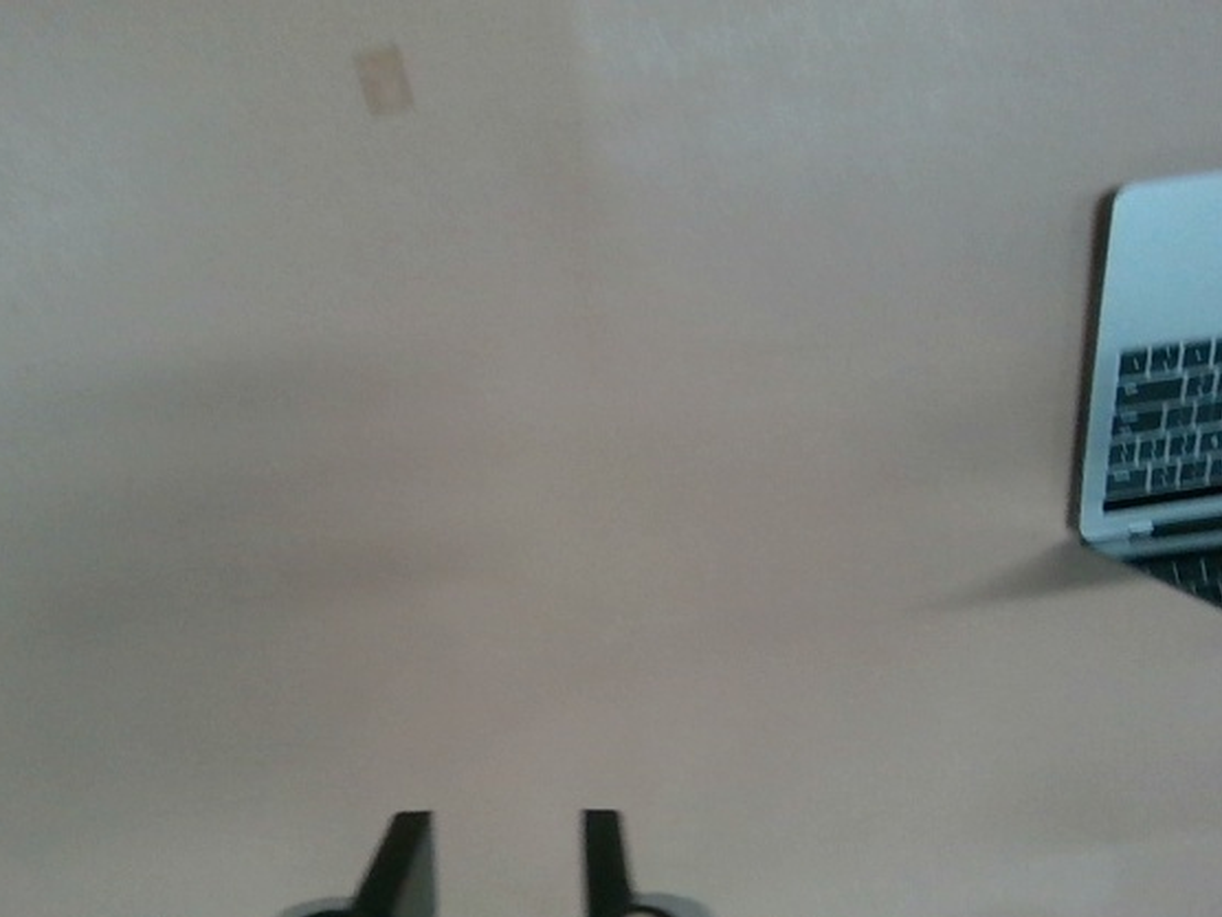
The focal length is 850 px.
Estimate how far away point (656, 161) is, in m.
0.447
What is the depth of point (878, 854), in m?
0.629
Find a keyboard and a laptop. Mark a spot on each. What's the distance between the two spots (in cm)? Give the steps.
Keyboard: pixel (1185, 394), depth ≈ 50.5 cm
Laptop: pixel (1165, 495), depth ≈ 52.9 cm
Offset in the image plane ≈ 6.0 cm
Depth offset = 52.9 − 50.5 = 2.4 cm
Distance = √(offset in the image plane² + depth offset²) = √(6.0² + 2.4²) = 6.5 cm
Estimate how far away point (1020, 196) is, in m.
0.463
